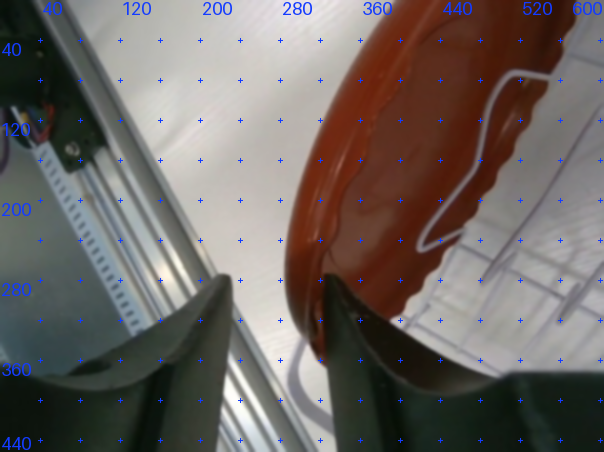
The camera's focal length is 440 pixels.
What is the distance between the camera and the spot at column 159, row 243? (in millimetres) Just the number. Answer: 414
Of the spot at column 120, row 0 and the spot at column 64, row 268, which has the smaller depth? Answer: spot at column 120, row 0
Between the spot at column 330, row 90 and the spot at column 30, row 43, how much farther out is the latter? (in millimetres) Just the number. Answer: 111
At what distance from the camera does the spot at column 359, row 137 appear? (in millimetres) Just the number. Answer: 105
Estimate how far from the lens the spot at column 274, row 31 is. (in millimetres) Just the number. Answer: 292
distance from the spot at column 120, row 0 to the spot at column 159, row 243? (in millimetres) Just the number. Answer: 212
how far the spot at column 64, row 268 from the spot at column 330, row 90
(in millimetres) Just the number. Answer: 401
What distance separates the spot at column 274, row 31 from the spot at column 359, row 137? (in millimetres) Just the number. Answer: 219
